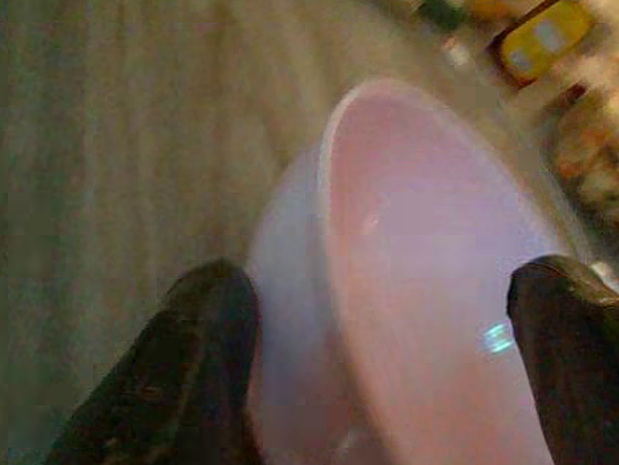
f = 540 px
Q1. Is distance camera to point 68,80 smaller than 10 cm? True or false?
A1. False.

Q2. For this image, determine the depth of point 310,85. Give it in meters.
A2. 0.204 m.

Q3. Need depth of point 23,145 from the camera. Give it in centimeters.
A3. 12.2 cm.

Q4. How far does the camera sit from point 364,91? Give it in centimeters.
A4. 12.8 cm.

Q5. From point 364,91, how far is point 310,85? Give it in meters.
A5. 0.080 m.

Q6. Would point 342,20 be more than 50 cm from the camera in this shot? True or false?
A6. False.

